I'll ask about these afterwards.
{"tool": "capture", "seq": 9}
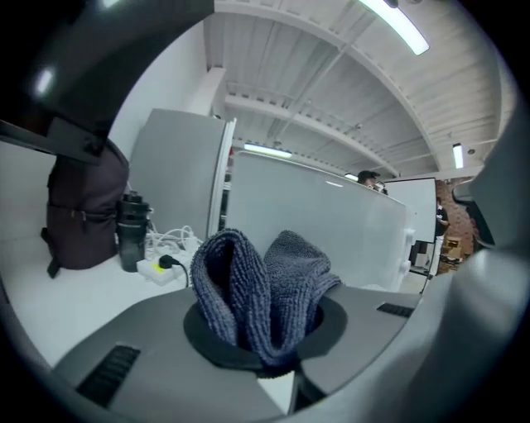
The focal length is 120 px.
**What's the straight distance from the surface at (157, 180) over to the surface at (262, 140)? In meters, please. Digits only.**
3.26

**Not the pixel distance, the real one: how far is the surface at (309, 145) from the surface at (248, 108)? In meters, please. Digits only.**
2.01

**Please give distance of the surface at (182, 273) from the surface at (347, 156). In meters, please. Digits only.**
4.38

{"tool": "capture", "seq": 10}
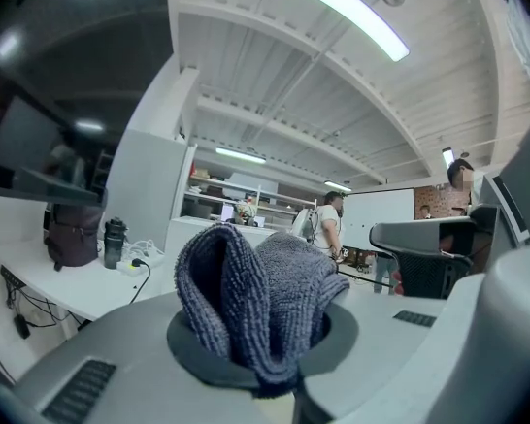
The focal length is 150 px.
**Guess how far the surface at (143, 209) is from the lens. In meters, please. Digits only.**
0.77

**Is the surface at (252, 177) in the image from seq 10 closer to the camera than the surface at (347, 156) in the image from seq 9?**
no

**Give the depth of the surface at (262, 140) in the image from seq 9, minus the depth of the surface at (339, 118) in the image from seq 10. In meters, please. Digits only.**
1.16

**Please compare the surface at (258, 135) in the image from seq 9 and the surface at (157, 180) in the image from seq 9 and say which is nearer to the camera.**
surface at (157, 180) in the image from seq 9

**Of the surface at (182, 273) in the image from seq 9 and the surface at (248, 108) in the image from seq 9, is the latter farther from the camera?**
yes

